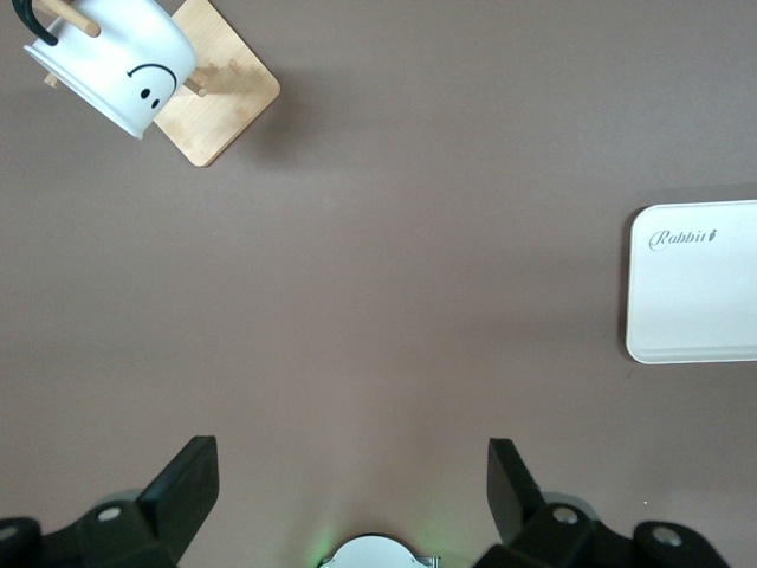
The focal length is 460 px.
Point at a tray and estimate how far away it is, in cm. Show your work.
Position in the image: (692, 272)
Opposite edges: (691, 204), (691, 361)
Apparent span = 361 − 204 = 157 px
Real span ≈ 21.8 cm
Distance from the camera = focal length × real span ÷ apparent span = 460 × 21.8 ÷ 157 = 63.9 cm
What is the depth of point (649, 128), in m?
0.593
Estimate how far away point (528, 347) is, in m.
0.653
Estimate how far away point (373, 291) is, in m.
0.650
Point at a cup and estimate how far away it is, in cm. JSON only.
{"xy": [127, 70], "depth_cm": 34.0}
